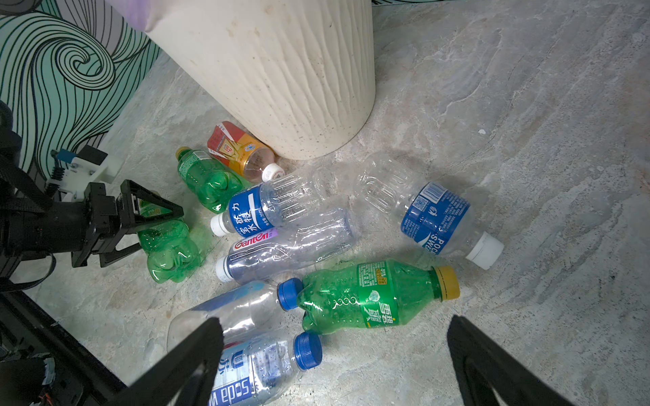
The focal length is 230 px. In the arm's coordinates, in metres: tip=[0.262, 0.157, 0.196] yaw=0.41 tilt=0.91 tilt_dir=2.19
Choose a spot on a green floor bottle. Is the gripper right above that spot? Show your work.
Green floor bottle: pixel (371, 295)
Spot straight below the gripper: (369, 317)
Gap right in the image ≈ 0.004 m
Gap up in the image ≈ 0.018 m
Image right, in the arm's axes = (cos(yaw), sin(yaw)) = (cos(0.41), sin(0.41)) = (0.917, 0.399)
Image up, in the arm's axes = (-sin(yaw), cos(yaw)) = (-0.399, 0.917)
Move = gap right * image right + gap up * image up = 0.004 * (0.917, 0.399) + 0.018 * (-0.399, 0.917) = (-0.004, 0.018) m
New position = tip + move = (0.262, 0.157) + (-0.004, 0.018) = (0.258, 0.175) m
Distance to move = sqrt((-0.004)^2 + 0.018^2) = 0.018 m
Lined up (within 0.02 m)? 0.018 < 0.02, so yes
